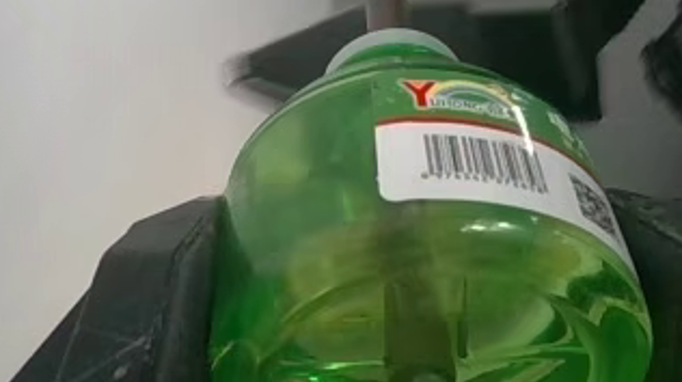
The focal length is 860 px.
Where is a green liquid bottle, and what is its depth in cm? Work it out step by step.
Location: (430, 303)
Endpoints: (219, 248), (637, 278)
Size in pixels = √((637 − 219)² + (278 − 248)²) = 419 px
True size ≈ 4.0 cm
Distance from the camera = focal length × true size ÷ size in pixels = 860 × 4.0 ÷ 419 = 8.2 cm
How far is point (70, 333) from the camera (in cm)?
7.0
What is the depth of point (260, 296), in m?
0.078
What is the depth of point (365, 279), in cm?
7.6
